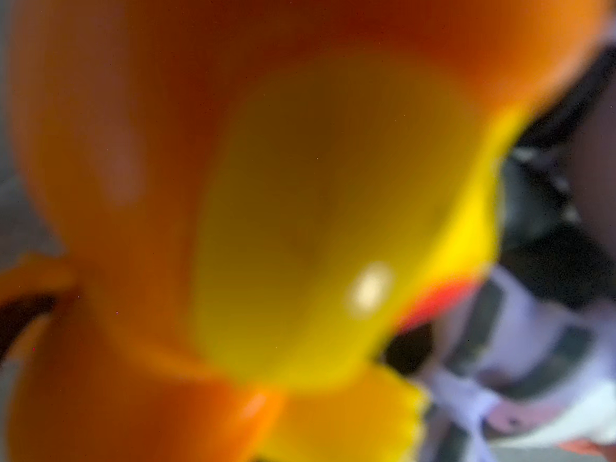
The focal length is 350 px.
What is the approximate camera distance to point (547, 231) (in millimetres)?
52

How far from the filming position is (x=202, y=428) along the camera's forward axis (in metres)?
0.033

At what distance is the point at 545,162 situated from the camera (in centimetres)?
5.0

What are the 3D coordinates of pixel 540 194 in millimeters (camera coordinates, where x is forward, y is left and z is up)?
(51, -29, 4)

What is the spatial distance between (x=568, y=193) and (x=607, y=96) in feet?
0.037

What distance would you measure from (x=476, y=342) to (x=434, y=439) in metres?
0.016

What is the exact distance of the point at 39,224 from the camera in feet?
0.185

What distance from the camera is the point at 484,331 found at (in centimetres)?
4.4

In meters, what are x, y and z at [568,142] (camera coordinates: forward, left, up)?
(0.046, -0.030, 0.010)

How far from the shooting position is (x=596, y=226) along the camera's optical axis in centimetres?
4.7

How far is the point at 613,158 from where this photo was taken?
0.042 metres

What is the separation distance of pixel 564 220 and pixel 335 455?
0.139ft

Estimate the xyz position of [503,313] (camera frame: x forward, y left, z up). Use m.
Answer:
(0.044, -0.022, -0.009)

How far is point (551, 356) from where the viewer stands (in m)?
0.043

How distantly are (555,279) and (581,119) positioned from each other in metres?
0.018

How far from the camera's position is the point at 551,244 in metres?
0.051
